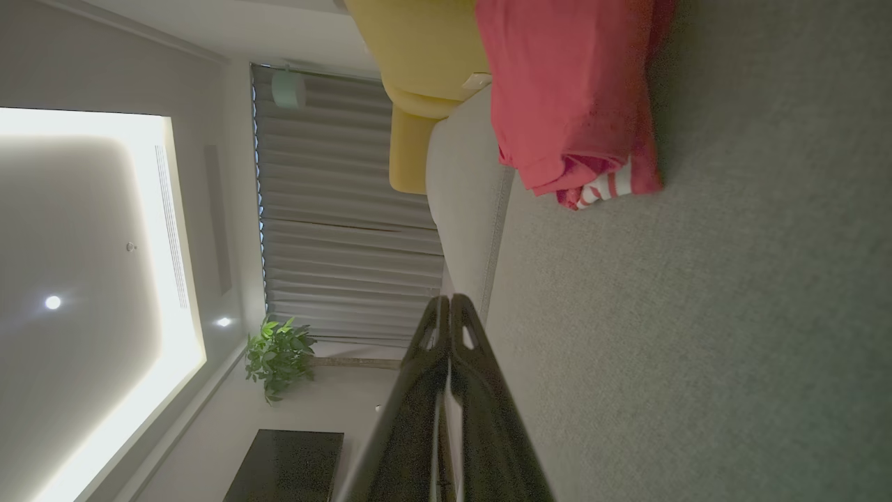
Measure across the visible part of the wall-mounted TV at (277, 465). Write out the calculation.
Physical size ≈ 69.9 cm
Edge pixels: (240, 465), (336, 465)
Apparent size = 336 - 240 = 96 px
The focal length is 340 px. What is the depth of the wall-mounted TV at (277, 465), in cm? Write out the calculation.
Depth = focal length × physical size / apparent size = 340 × 69.9 / 96 = 247.6 cm
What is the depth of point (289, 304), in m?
4.136
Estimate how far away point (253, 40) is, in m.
2.265
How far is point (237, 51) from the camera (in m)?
2.691
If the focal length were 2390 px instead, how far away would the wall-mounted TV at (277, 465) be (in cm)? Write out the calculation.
Depth = focal length × physical size / apparent size = 2390 × 69.9 / 96 = 1740.2 cm
